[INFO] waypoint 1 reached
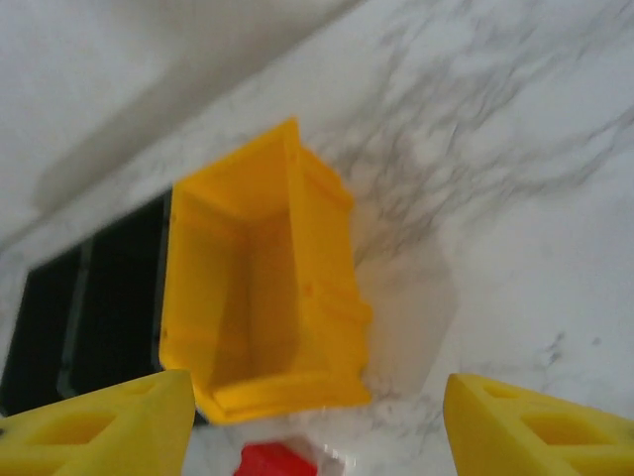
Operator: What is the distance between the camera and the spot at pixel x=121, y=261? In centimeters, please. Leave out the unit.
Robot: 36.9
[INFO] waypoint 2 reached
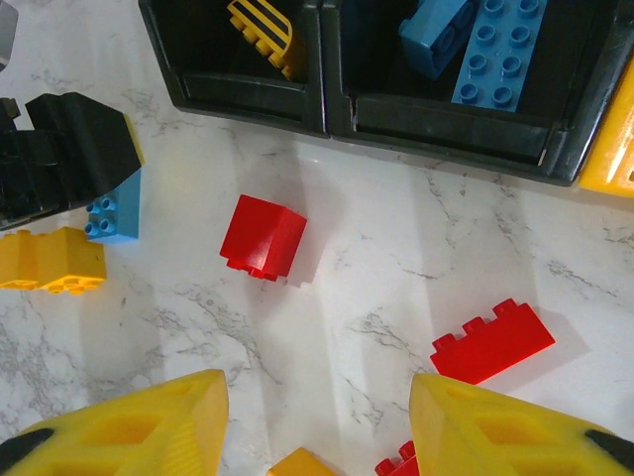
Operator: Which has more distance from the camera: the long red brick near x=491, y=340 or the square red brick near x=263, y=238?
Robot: square red brick
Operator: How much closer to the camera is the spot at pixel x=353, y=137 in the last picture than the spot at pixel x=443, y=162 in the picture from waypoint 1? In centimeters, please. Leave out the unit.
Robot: 6.6
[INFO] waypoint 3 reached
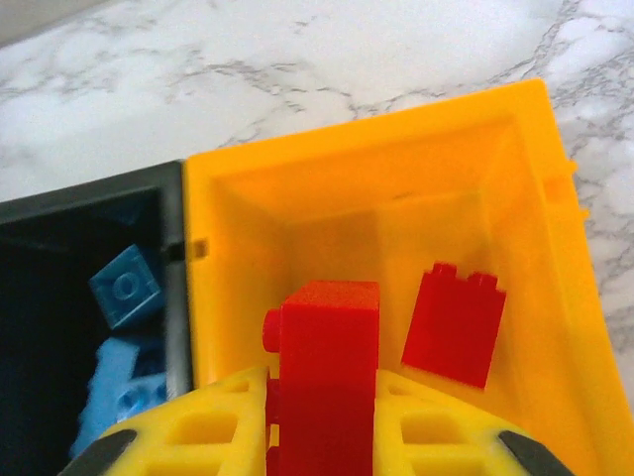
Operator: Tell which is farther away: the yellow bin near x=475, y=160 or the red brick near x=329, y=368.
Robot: yellow bin
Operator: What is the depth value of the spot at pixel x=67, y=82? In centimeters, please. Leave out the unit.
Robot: 27.3
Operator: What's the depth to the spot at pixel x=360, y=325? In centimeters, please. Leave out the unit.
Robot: 7.0
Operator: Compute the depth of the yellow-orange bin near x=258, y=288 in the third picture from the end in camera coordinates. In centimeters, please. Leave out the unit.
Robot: 32.6
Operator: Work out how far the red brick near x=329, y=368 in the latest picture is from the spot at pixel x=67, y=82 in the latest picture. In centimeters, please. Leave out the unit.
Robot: 30.2
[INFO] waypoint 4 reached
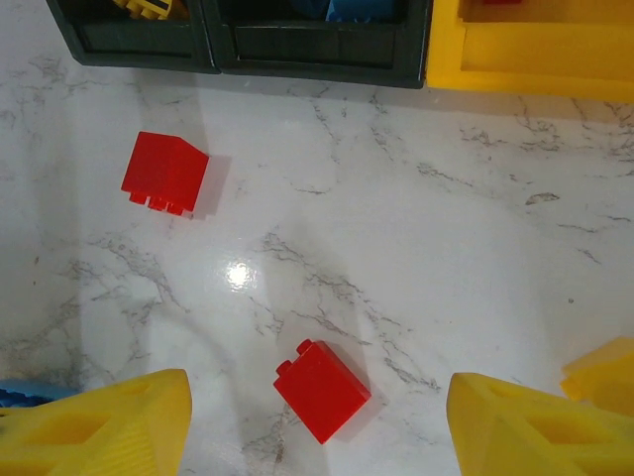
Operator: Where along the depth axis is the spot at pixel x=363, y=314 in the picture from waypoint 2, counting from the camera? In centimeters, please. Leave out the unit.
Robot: 22.1
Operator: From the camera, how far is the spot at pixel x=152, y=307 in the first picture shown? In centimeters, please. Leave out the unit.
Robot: 38.1
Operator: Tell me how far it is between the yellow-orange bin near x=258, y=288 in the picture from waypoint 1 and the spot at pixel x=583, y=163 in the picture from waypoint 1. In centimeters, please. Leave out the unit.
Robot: 24.3
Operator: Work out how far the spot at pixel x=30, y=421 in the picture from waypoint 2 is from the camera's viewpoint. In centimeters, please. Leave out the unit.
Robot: 30.4
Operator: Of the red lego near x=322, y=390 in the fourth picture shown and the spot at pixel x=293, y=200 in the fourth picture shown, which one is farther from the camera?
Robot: spot at pixel x=293, y=200 in the fourth picture shown
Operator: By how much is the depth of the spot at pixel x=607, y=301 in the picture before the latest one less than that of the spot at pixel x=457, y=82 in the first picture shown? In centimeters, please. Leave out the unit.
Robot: 12.3
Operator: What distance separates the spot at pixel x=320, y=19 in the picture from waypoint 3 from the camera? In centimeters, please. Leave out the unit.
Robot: 22.6
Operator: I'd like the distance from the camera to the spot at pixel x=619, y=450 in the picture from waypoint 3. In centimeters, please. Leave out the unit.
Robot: 9.5
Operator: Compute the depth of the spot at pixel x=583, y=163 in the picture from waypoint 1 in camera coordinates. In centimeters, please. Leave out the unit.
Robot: 22.3
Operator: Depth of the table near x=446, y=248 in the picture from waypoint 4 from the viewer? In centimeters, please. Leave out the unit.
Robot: 20.0
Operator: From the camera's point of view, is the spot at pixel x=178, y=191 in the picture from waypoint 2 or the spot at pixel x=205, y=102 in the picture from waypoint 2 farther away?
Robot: spot at pixel x=178, y=191 in the picture from waypoint 2
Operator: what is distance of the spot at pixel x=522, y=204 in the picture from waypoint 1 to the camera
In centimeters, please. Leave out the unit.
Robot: 23.5
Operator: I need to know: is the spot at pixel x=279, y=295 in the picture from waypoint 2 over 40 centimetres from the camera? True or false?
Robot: False
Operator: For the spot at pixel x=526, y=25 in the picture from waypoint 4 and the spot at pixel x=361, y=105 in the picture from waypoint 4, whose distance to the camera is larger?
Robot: spot at pixel x=361, y=105 in the picture from waypoint 4
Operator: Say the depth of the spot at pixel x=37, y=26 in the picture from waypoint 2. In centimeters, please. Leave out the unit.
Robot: 40.2
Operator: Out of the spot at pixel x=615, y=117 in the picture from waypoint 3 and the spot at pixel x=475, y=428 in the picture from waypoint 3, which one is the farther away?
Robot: spot at pixel x=615, y=117 in the picture from waypoint 3
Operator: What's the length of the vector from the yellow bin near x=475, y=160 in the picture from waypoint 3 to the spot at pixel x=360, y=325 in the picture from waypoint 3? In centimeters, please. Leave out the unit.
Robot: 10.3
